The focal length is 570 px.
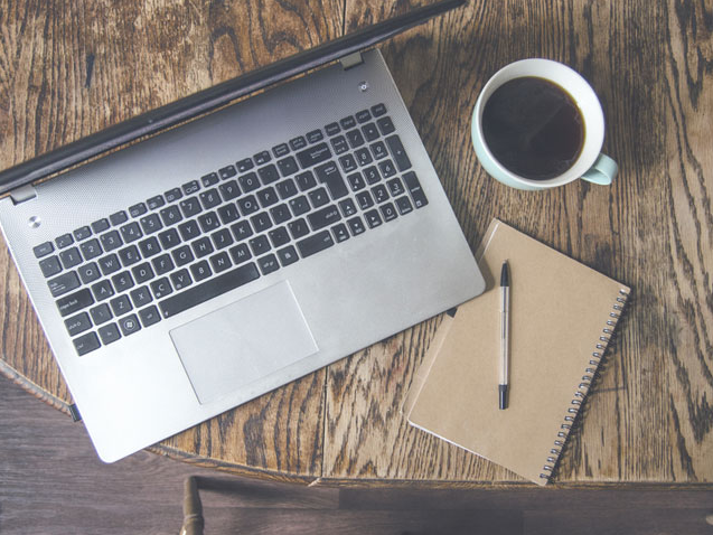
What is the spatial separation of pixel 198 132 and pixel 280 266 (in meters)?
0.17

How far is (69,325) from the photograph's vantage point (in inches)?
23.1

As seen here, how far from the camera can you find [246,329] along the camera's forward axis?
0.61 metres

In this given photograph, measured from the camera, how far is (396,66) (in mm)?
672

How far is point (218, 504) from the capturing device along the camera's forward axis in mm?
1215

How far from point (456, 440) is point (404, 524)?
706mm

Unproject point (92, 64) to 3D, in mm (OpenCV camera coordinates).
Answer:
(-309, -238, 656)

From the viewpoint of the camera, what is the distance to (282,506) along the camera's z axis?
122 centimetres

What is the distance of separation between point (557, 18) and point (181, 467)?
1.08 meters

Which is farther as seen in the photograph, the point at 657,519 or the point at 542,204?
the point at 657,519

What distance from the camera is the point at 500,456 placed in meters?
0.64

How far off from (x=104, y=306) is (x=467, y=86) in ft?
1.57

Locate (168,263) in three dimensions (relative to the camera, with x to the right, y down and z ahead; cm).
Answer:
(-20, 0, 60)

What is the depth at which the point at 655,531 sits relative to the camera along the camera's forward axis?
1262mm

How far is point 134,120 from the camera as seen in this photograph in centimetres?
49

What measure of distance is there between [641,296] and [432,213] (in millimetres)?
267

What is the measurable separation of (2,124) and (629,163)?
734 millimetres

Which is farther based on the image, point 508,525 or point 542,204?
point 508,525

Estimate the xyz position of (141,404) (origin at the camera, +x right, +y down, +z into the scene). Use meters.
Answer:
(-0.23, 0.15, 0.60)

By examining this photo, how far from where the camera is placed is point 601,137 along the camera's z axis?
1.94 ft
